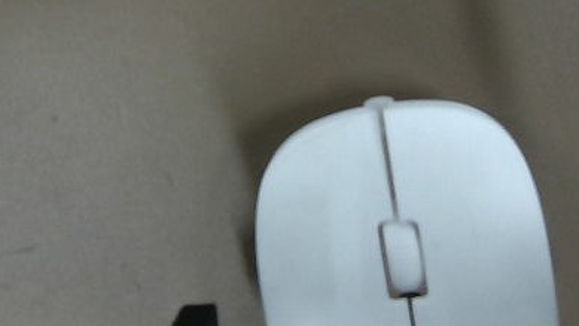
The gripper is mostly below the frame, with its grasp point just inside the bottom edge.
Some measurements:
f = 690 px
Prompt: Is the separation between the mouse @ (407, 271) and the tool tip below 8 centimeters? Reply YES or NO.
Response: YES

